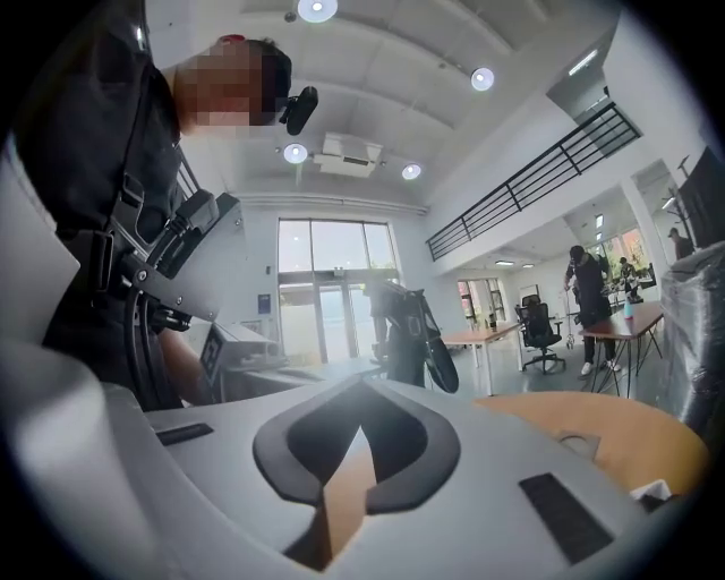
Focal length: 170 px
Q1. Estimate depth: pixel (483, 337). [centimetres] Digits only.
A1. 246.3

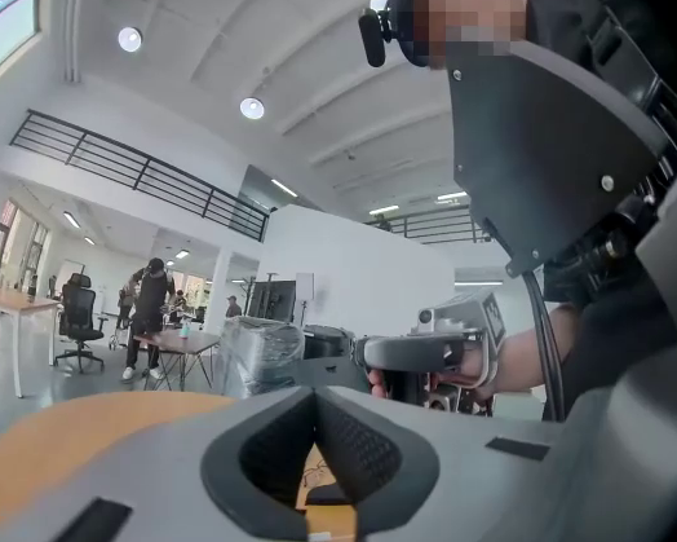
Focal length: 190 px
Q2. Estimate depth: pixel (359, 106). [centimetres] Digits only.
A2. 524.7

